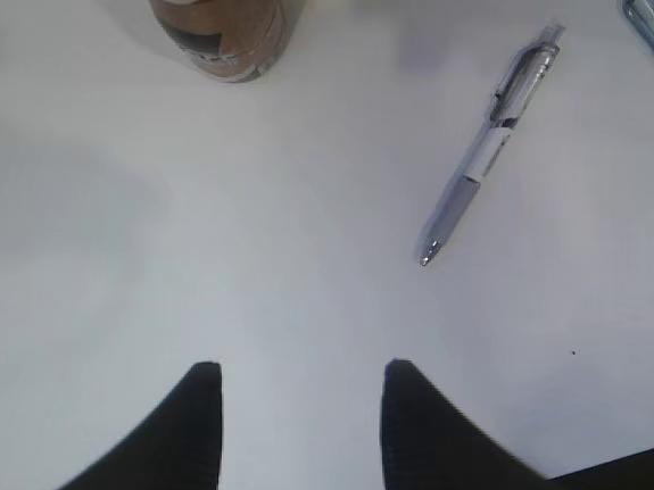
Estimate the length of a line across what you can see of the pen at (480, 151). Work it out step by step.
Real size ~ 14.2 cm
Edge pixels: (424, 249), (554, 25)
Apparent size = sqrt((554 - 424)**2 + (249 - 25)**2) = 259 px
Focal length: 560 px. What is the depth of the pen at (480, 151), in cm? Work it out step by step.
Distance = focal length * real size / apparent size = 560 * 14.2 / 259 = 30.7 cm
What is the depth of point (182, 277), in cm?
34.2
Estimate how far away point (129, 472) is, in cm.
7.7
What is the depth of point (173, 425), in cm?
9.0
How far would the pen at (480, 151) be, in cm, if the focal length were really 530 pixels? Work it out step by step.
Distance = focal length * real size / apparent size = 530 * 14.2 / 259 = 29.1 cm
